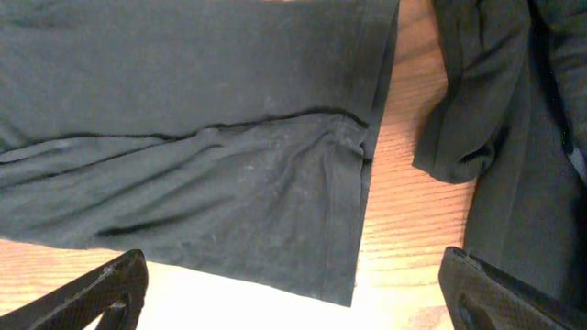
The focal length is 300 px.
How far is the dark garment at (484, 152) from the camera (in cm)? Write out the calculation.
Physical size ≈ 10.3 cm
Edges: (416, 152), (564, 152)
Apparent size = 564 − 416 = 148 px
Distance from the camera = focal length × physical size ÷ apparent size = 300 × 10.3 ÷ 148 = 20.9 cm
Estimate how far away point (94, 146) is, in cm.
28.5
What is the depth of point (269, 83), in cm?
25.5
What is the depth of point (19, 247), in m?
0.30
